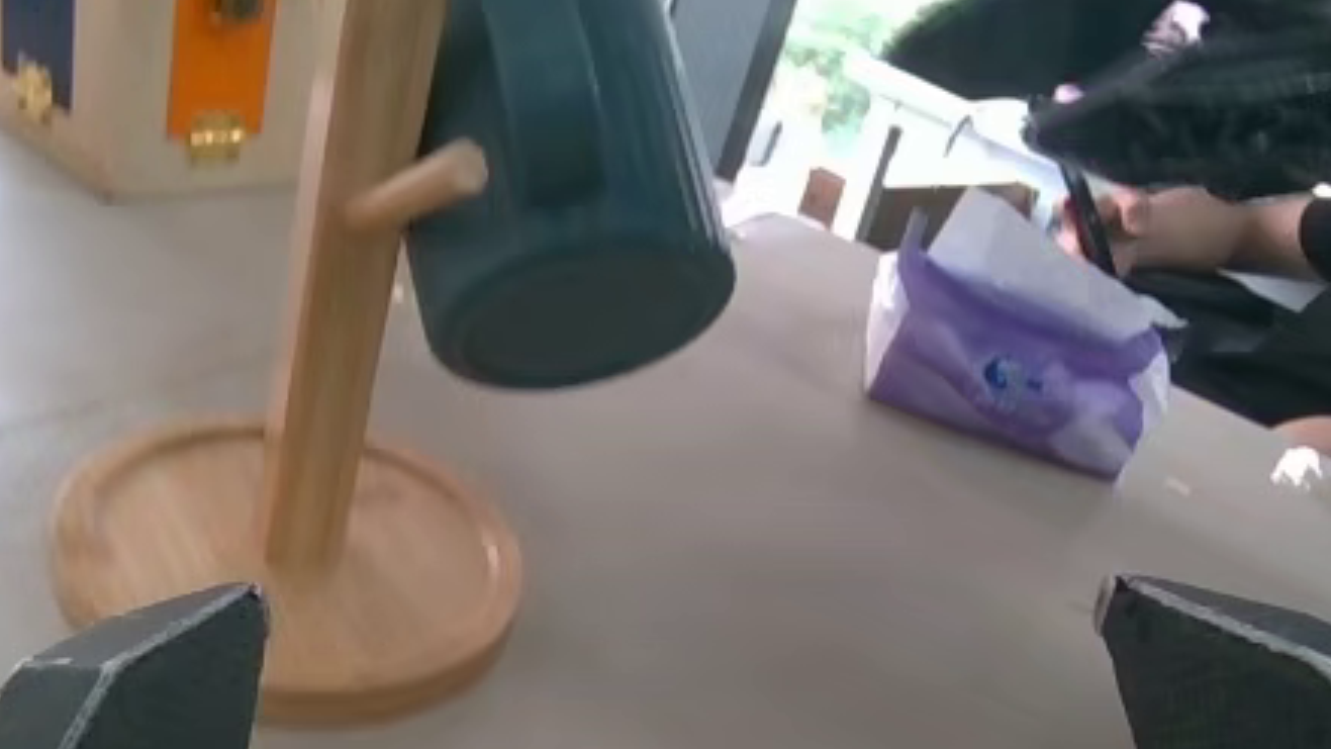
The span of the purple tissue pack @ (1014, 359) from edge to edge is 0.086 metres.
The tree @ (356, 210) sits 0.251 metres from the camera.
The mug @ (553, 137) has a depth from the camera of 0.231 metres.
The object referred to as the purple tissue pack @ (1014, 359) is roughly 0.133 metres long.
